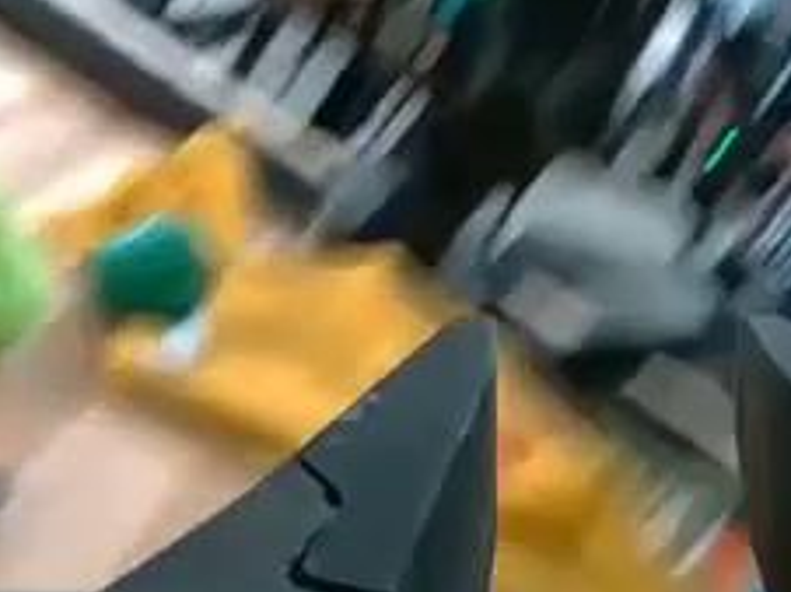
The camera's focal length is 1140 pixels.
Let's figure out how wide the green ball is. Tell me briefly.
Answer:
Best guess: 52 mm.
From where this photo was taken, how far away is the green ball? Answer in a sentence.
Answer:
I'd say 504 mm.
